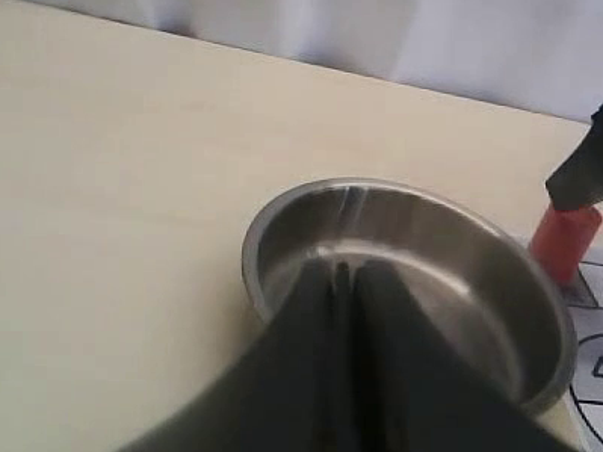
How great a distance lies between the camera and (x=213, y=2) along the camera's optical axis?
637 mm

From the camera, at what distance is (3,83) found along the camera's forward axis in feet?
1.75

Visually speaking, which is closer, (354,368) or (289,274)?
(354,368)

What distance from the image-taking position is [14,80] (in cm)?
54.1

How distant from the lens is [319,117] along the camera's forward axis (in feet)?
1.97

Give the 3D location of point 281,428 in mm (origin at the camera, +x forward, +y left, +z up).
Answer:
(71, 2, -18)

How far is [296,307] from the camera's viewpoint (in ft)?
0.33

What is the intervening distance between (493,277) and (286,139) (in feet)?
0.65

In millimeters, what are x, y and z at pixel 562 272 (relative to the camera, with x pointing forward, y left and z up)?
(476, -169, -30)

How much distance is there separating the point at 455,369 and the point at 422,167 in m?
0.50

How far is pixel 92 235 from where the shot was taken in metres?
0.43

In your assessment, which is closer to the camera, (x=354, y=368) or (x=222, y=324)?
(x=354, y=368)

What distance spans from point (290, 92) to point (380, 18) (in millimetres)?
110

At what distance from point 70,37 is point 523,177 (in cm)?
38.7

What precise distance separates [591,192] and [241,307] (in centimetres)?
21.0

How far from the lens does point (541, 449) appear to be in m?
0.07

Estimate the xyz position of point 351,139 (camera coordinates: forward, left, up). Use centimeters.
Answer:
(58.4, -3.9, 6.8)

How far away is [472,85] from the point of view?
0.69 m

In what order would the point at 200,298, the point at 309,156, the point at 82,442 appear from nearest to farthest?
the point at 82,442 < the point at 200,298 < the point at 309,156

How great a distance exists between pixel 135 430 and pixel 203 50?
0.39m

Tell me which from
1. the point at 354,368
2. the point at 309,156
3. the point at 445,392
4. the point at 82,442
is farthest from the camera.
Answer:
the point at 309,156

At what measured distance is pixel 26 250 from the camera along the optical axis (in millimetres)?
411

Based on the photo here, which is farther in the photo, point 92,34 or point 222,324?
point 92,34
